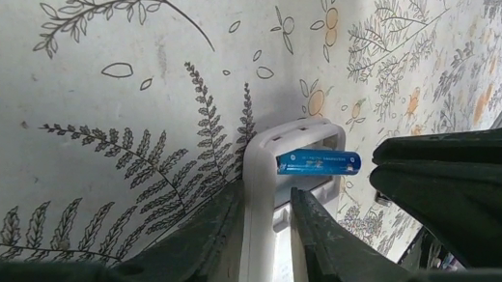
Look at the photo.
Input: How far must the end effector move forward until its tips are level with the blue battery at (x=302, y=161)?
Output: About 15 millimeters.
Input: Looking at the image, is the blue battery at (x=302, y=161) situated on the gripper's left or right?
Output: Right.
